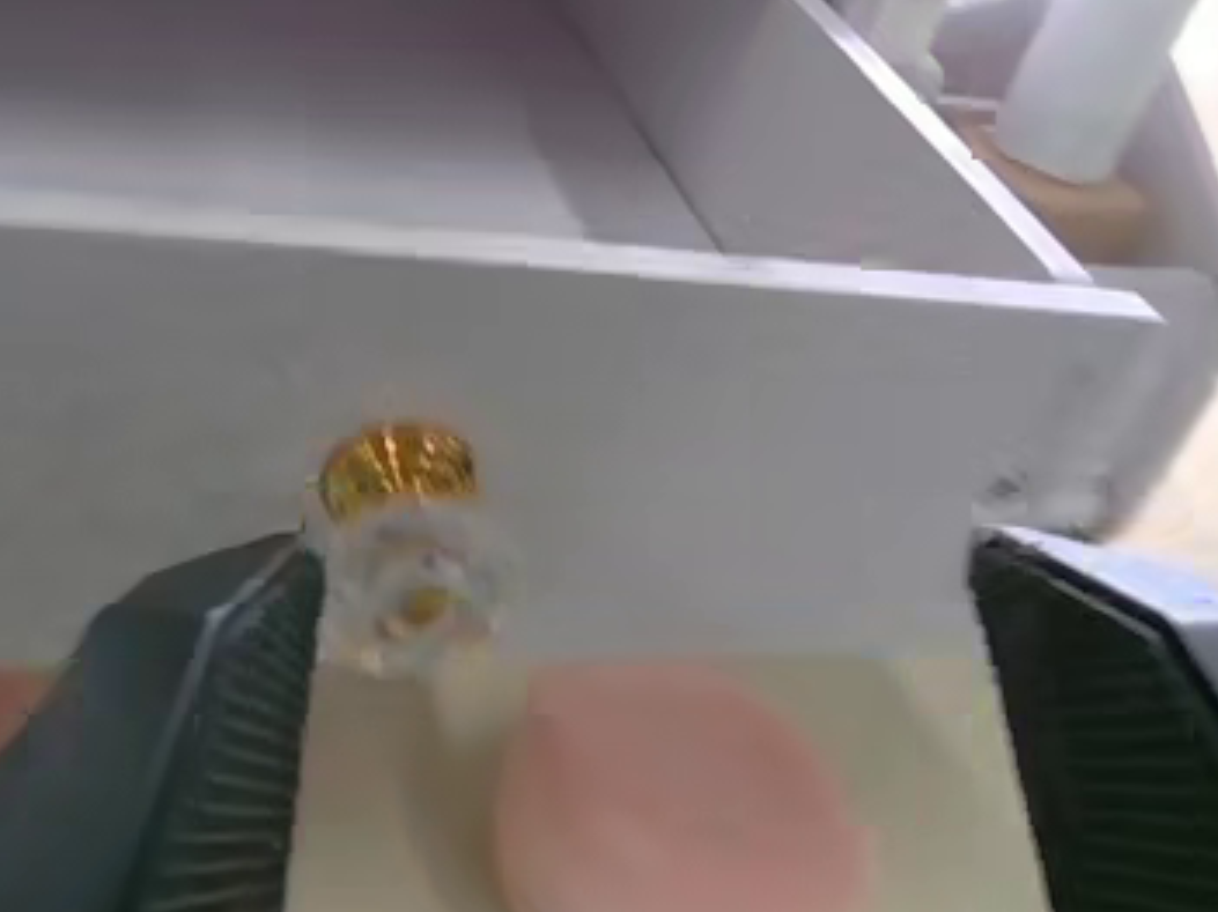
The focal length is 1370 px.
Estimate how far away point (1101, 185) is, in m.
0.276
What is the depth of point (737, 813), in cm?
21.2
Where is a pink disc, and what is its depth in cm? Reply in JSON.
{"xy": [685, 861], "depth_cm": 20.3}
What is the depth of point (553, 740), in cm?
21.5
